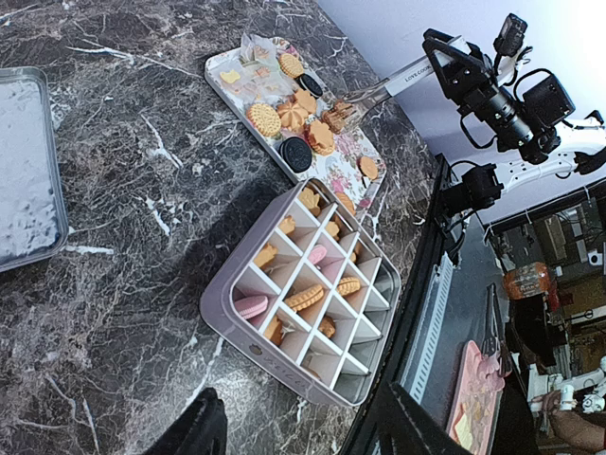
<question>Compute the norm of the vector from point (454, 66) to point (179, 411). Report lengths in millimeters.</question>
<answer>471</answer>
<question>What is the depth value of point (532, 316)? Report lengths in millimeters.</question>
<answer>2678</answer>
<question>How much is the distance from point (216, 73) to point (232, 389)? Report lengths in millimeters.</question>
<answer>350</answer>
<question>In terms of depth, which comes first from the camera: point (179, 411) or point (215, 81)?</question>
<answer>point (179, 411)</answer>
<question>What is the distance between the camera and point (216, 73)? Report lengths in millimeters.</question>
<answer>360</answer>
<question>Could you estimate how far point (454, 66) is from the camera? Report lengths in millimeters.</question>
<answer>338</answer>
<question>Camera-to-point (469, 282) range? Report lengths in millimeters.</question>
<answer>687</answer>
